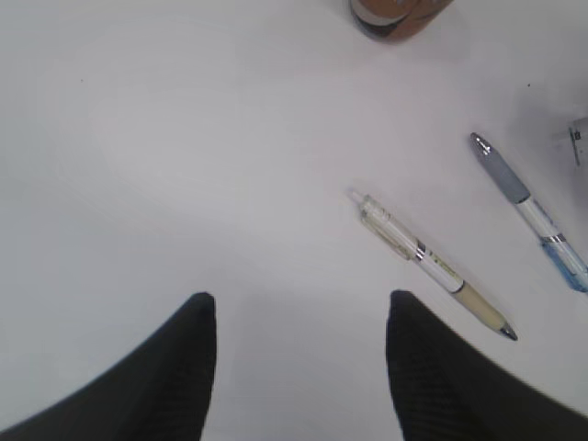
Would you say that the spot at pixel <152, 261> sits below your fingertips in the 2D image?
No.
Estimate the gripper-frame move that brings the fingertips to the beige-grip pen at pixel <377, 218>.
4.9 cm to the right, 3.8 cm down and 16.5 cm forward.
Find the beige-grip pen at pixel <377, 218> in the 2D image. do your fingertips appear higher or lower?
Lower.
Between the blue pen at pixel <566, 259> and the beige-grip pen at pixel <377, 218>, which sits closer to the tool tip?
The beige-grip pen.
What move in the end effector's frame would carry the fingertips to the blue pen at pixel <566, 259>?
18.2 cm to the right, 7.4 cm down and 17.8 cm forward.
